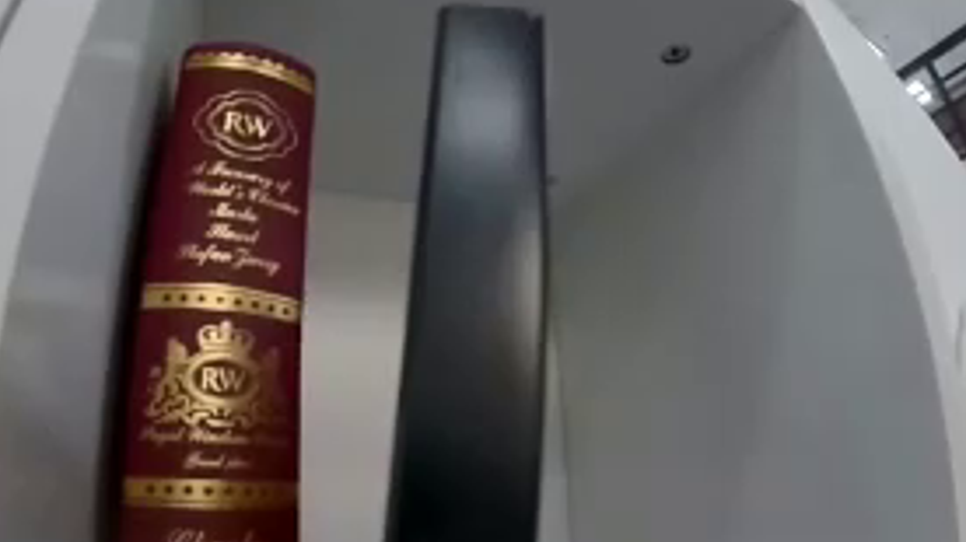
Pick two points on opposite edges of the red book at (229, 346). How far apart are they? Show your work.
Actual span ≈ 4.3 cm
Edges: (128, 342), (300, 349)
Span in the image = sqrt((300 - 128)^2 + (349 - 342)^2) = 172 px
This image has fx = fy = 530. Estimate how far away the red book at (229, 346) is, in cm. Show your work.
Depth = focal length * actual span / span in the image = 530 * 4.3 / 172 = 13.2 cm
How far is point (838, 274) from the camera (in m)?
0.185
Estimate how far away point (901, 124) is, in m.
0.884
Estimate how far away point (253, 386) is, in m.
0.126
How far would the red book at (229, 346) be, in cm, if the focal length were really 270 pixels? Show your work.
Depth = focal length * actual span / span in the image = 270 * 4.3 / 172 = 6.8 cm
